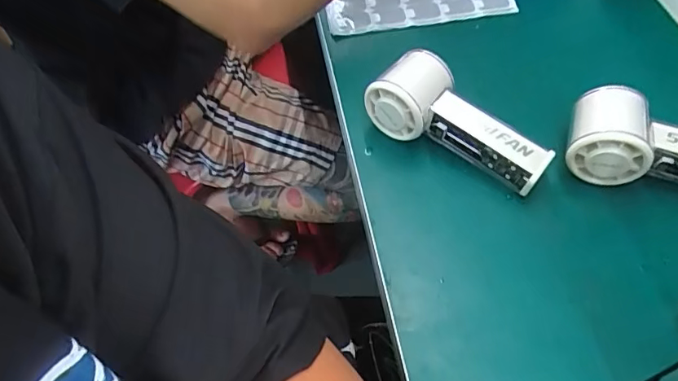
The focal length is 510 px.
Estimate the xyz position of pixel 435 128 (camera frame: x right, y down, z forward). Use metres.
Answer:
(0.079, -0.051, 0.414)

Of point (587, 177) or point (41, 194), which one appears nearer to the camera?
point (41, 194)

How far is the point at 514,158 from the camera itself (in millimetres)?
394

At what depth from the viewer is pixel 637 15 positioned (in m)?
0.581

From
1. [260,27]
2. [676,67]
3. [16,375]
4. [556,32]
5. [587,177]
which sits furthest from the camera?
[676,67]

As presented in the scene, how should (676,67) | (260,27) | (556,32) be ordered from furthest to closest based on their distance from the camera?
1. (676,67)
2. (556,32)
3. (260,27)

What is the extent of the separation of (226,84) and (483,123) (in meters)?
0.443

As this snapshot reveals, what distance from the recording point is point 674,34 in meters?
0.611

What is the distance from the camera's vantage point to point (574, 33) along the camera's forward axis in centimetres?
58.7

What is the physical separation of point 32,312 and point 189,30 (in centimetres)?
57.4

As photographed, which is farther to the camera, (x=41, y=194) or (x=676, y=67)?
(x=676, y=67)

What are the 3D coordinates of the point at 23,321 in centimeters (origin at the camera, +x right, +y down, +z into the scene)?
(-11.0, 4.6, 17.7)

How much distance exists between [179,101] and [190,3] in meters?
0.158

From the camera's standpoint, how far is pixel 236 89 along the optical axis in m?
0.742

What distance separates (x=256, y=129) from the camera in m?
0.722

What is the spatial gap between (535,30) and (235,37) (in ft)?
1.084

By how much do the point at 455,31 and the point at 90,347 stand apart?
1.462ft

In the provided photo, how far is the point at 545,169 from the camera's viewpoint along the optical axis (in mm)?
390

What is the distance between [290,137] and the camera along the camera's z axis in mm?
726

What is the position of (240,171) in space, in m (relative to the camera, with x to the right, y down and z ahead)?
(-0.144, -0.028, 0.745)

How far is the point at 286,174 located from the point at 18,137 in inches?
22.51

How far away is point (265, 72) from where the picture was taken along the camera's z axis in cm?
82.4

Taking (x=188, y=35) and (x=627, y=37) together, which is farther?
(x=188, y=35)
